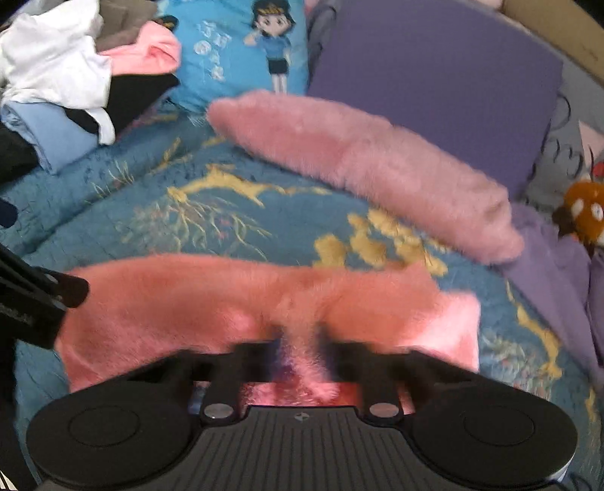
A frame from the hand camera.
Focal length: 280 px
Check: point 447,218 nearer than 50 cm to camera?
yes
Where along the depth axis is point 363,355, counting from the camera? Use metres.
about 0.086 m
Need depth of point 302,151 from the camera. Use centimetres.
about 31.6 cm
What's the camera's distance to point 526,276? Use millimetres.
about 292 mm
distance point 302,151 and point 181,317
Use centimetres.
about 24.3 cm
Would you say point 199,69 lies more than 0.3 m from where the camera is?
yes
